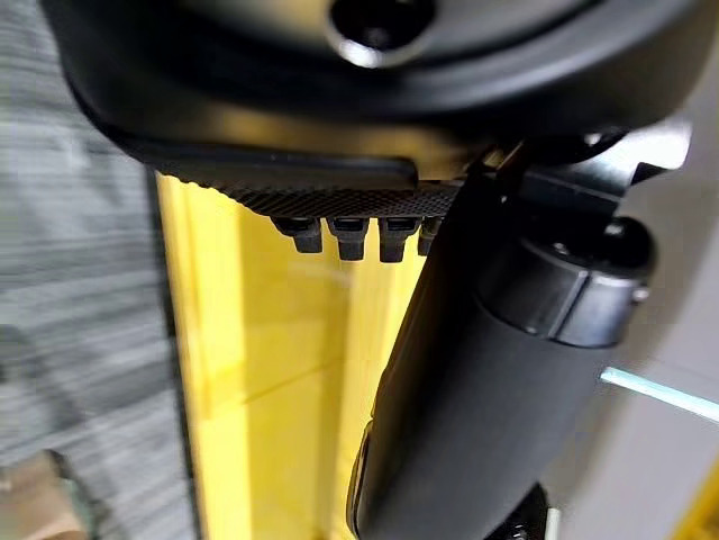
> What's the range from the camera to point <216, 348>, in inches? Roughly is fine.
approximately 23in
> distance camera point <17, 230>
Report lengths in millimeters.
approximately 496mm
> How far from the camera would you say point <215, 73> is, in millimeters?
approximately 49mm
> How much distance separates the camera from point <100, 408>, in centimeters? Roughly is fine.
approximately 67cm
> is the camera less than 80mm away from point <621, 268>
yes
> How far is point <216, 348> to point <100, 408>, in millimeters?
approximately 314mm
